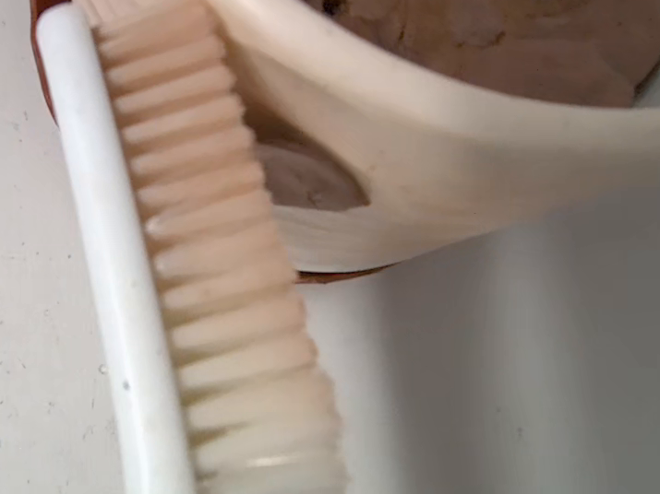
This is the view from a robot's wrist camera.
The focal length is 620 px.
[INFO] depth of pixel x=92, y=145 (cm): 9
[INFO] estimated 3D distance, pixel x=118, y=150 to pixel x=57, y=41 (cm): 2
[INFO] distance between pixel x=239, y=343 and pixel x=193, y=9 (cm): 5
[INFO] sensor-to-pixel x=57, y=41 distance (cm): 9
